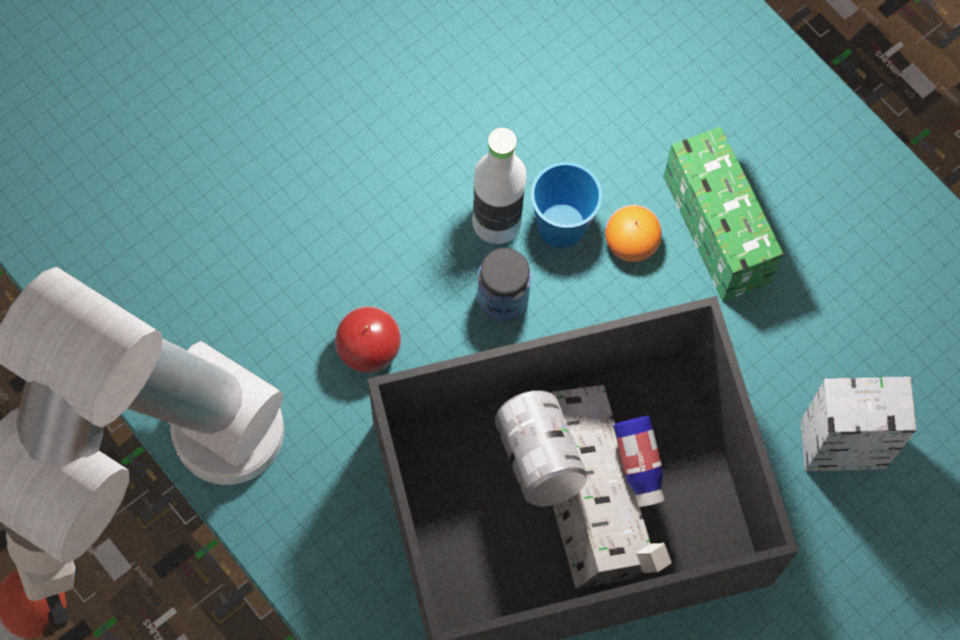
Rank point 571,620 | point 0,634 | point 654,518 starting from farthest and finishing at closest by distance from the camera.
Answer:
point 0,634, point 654,518, point 571,620

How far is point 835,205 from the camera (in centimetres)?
239.8

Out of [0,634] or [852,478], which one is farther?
[0,634]

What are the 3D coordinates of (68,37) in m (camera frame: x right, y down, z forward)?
(-0.520, -0.357, 2.458)

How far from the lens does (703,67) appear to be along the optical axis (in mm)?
2459

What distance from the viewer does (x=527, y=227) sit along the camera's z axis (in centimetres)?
238.1

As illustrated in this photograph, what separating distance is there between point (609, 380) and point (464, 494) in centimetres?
22.2

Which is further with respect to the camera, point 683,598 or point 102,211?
point 102,211

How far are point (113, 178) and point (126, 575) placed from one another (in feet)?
3.179

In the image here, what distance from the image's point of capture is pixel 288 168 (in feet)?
7.881

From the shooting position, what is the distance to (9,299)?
3.313 metres

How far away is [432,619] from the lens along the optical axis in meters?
2.043

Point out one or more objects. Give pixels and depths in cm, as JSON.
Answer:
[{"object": "box", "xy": [722, 214], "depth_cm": 228.6}, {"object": "bottle", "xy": [499, 190], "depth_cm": 223.2}]

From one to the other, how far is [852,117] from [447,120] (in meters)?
0.507

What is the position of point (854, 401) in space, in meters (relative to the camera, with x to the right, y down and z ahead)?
(0.412, 0.090, 2.143)

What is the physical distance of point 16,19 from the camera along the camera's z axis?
97.08 inches

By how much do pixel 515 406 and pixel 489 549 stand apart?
19.1 cm

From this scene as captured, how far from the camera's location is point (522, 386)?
2.272 m
